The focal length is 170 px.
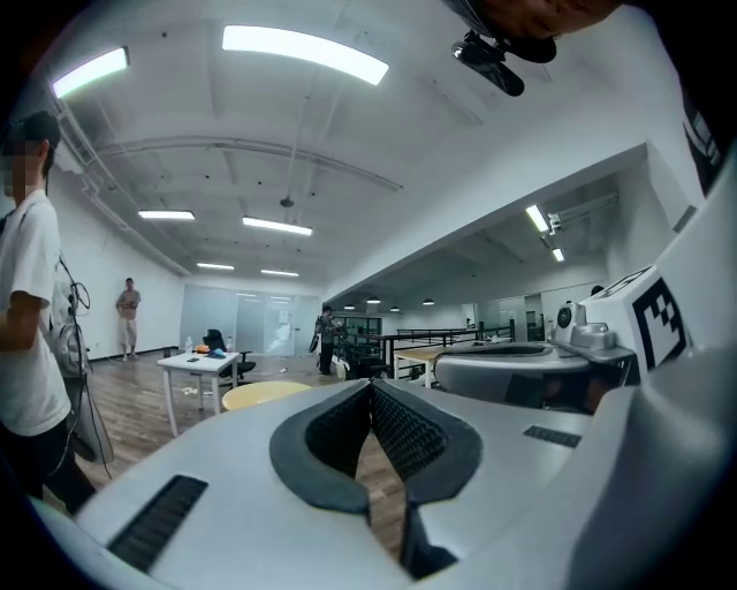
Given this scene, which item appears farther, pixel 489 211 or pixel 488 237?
pixel 488 237

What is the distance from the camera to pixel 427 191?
2.148 metres

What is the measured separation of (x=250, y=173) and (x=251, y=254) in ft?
12.708

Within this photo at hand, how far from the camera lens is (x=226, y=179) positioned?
7.675 feet

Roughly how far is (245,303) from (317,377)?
426.8 cm

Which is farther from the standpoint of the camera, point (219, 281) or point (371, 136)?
point (219, 281)

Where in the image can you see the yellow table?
(266, 396)

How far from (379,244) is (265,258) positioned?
4893 mm

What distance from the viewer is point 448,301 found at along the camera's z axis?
689.3cm

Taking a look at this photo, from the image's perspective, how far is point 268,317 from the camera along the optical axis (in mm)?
6006

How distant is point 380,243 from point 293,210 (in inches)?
88.01

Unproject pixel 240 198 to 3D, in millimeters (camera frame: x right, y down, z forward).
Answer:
(-2804, -2048, 2943)

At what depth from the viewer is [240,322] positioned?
546.4cm

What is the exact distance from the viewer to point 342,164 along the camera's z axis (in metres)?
2.175

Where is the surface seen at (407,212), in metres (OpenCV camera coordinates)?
(0.564, -1.270, 2.536)

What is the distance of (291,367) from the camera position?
4.469 metres

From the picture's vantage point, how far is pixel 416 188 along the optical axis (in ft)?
7.748

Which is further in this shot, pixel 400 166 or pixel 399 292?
pixel 399 292
